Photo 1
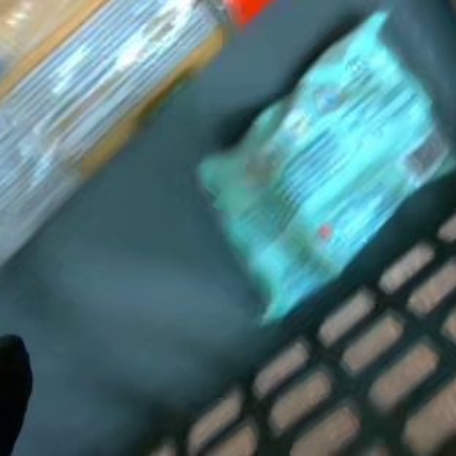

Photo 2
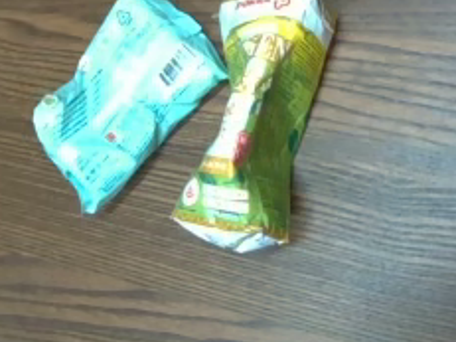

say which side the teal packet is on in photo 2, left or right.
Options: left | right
left

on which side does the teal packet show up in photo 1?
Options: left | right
right

